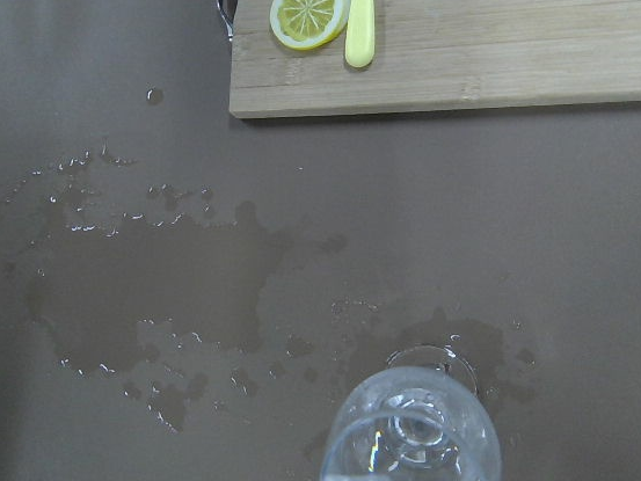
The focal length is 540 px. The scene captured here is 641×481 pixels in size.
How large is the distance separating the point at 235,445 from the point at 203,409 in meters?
0.04

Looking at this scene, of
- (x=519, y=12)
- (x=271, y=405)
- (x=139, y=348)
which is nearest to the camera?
(x=519, y=12)

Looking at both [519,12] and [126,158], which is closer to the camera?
[519,12]

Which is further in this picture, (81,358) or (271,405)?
(81,358)

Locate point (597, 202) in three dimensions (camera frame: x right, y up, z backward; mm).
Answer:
(190, 26, -370)

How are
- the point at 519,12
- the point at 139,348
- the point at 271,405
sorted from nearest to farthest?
1. the point at 519,12
2. the point at 271,405
3. the point at 139,348

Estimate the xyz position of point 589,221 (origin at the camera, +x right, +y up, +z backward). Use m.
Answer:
(0.185, 0.013, -0.370)

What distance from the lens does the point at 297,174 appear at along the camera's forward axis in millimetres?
429

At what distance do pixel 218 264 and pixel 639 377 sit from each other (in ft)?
1.03

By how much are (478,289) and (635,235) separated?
0.356 ft

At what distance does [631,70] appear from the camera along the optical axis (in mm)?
359

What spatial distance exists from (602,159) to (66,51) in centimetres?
46.7

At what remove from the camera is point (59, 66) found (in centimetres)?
49.9

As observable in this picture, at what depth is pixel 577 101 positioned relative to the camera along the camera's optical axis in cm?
37.3

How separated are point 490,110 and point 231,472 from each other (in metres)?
0.34

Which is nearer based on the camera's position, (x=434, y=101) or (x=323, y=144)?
(x=434, y=101)

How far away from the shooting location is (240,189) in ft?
1.45

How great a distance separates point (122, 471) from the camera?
447 mm

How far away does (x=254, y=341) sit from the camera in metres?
0.43

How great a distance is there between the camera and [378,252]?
406mm

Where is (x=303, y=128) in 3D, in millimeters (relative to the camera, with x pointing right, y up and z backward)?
(-14, 91, -431)

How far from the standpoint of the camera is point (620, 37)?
36.2 cm

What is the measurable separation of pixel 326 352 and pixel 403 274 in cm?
8.5
